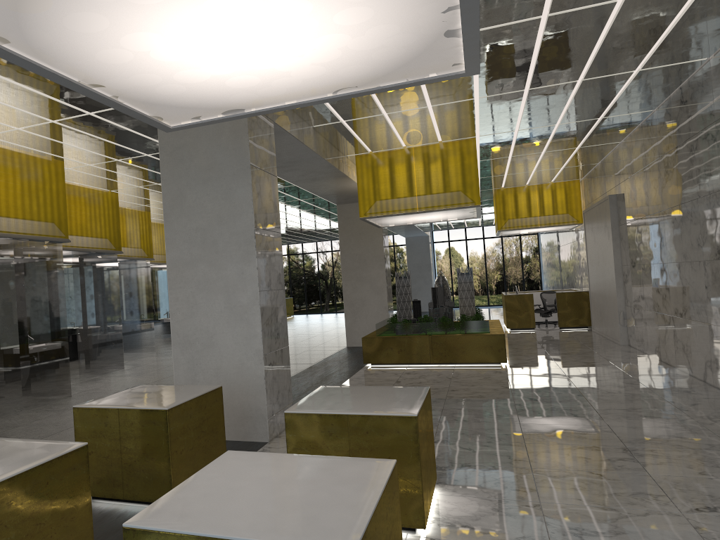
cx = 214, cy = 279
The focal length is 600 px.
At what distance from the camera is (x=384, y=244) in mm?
22356

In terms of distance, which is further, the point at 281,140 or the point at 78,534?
the point at 281,140

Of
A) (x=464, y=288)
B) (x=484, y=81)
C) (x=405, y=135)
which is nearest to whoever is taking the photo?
(x=484, y=81)

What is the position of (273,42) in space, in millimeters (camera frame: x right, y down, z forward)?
(431, -1685, 4273)

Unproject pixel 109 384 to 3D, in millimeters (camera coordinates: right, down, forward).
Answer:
(-2929, 2925, 16698)

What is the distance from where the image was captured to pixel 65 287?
23.4 meters

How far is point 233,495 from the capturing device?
12.1 feet

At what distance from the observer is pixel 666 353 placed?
46.9 feet

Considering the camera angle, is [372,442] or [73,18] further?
[372,442]

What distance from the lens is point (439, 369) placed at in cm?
1563

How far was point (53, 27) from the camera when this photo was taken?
3.82 meters

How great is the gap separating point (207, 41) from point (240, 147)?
5373mm

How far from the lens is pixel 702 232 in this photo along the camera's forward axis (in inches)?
448

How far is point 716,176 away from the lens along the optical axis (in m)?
10.6

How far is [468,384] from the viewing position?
13.3 meters

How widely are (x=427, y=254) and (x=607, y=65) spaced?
33254 millimetres

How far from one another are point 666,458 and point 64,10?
842 cm

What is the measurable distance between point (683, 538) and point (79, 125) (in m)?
11.0

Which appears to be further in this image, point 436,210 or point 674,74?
point 436,210

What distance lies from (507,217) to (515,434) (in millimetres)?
18318

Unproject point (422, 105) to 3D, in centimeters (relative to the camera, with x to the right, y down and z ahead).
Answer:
(426, -352, 1220)

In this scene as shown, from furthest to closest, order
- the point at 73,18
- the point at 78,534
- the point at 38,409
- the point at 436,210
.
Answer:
1. the point at 436,210
2. the point at 38,409
3. the point at 78,534
4. the point at 73,18

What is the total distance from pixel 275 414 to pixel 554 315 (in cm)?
2238
